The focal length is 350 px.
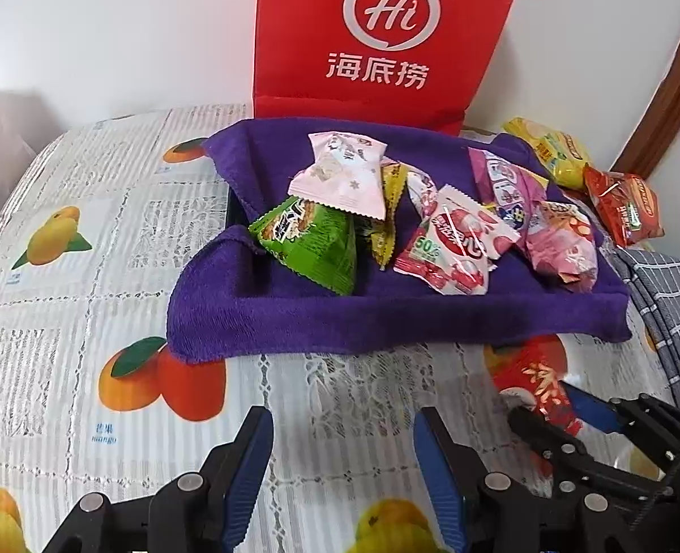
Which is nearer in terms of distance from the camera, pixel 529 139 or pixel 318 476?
pixel 318 476

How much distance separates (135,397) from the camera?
0.543 ft

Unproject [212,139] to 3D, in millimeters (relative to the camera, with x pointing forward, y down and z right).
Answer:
(284, -128, -114)

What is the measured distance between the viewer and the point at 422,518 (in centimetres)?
15.0

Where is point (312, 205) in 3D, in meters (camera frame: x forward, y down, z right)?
(0.192, -0.040, -0.015)

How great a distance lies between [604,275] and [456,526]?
11.97 inches

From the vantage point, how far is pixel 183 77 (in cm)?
35.2

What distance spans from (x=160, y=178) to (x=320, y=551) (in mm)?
314

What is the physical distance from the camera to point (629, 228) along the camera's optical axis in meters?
0.339

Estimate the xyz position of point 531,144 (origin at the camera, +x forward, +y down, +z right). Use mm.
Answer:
(388, -184, 249)

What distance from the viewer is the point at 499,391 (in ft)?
0.613

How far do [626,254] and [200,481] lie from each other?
1.463 ft

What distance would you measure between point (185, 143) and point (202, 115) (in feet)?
0.225

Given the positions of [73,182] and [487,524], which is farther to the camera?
[73,182]

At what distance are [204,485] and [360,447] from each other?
12.6 centimetres

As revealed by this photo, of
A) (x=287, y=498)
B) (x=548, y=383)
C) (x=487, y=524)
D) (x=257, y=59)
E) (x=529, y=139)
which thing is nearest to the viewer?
(x=487, y=524)

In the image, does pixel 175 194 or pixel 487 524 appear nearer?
pixel 487 524

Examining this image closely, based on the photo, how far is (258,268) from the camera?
216 millimetres

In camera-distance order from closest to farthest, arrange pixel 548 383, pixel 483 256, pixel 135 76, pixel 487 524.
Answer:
pixel 487 524
pixel 548 383
pixel 483 256
pixel 135 76

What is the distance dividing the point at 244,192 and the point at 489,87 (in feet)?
1.323

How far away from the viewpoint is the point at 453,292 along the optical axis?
0.232 m

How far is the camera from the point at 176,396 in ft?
0.561

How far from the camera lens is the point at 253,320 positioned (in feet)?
0.574
